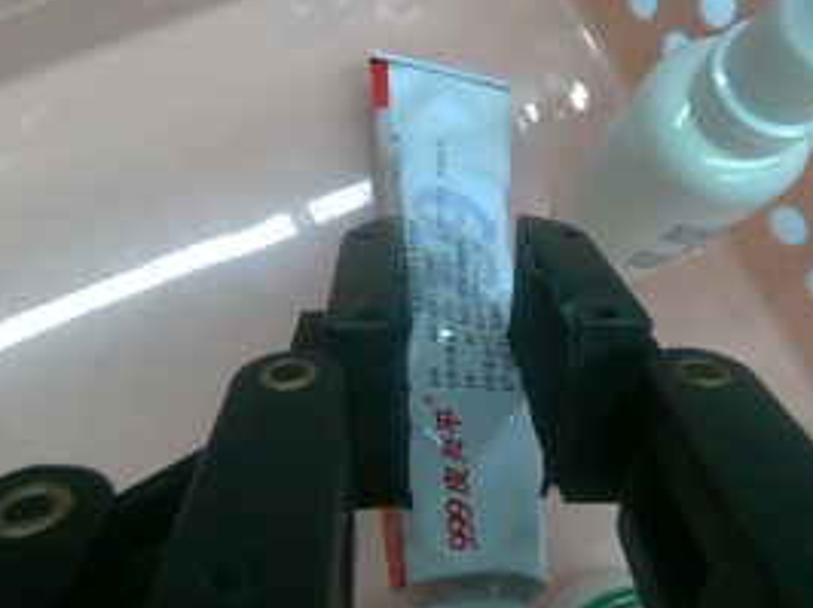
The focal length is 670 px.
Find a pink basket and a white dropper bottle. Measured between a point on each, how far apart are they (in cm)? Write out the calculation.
Pink basket: pixel (84, 181), depth: about 14.7 cm
White dropper bottle: pixel (722, 120), depth: about 9.9 cm
Difference across the image: about 12.0 cm
Depth difference = 14.7 - 9.9 = 4.8 cm
Total distance = sqrt(difference across the image^2 + depth difference^2) = sqrt(12.0^2 + 4.8^2) = 12.9 cm
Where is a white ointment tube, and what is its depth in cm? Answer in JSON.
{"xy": [444, 135], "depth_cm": 12.5}
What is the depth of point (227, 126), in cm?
15.3
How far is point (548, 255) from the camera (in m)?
0.101
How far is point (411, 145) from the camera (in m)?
0.121
